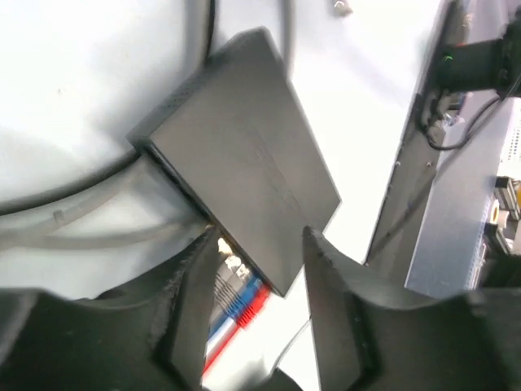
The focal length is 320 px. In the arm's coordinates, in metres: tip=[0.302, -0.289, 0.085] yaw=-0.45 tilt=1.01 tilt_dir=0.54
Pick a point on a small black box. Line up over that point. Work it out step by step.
Small black box: pixel (230, 138)
Going straight down, the gripper lands at: (201, 222)
Error right in the picture ≈ 0.010 m
Error up in the picture ≈ 0.048 m
Picture right, in the arm's axes = (cos(yaw), sin(yaw)) = (cos(-0.45), sin(-0.45)) = (0.900, -0.435)
Picture up, in the arm's axes = (-sin(yaw), cos(yaw)) = (0.435, 0.900)
Move = error right * picture right + error up * picture up = 0.010 * (0.900, -0.435) + 0.048 * (0.435, 0.900) = (0.030, 0.039) m
Goal = tip + move = (0.302, -0.289) + (0.030, 0.039) = (0.332, -0.250) m
Length of the move = sqrt(0.030^2 + 0.039^2) = 0.049 m
Lined up before the move (within 0.02 m)? 0.049 >= 0.02, so no
